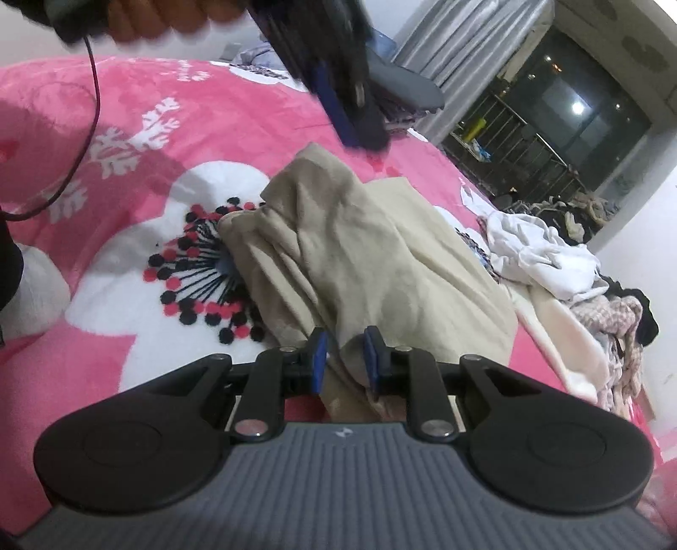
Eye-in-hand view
How far away from the viewer does the spot at pixel x=610, y=257 sit? (in millimeters) Just the number. 1309
How far away from the viewer does the spot at pixel x=595, y=316 sit? (in millimeters) Just the number. 412
How far away from the viewer does the spot at pixel x=608, y=248 sit? (in millimeters) Just the number. 1320
How far away from the viewer does the spot at pixel x=577, y=132 sit? (in millimeters) Just the number. 2398
How far away from the viewer does the spot at pixel x=395, y=171 sit? (in millimeters) Just the number. 634
How far away from the viewer does the spot at pixel x=87, y=267 sit? (in millimeters) Just the number. 154
Would the spot at pixel x=270, y=243 be more than 110 mm from the camera in this shot? (Y/N) Y
So how far is the spot at pixel x=395, y=171 from the spot at pixel x=610, y=257? (in millimeters) Just the number. 1549
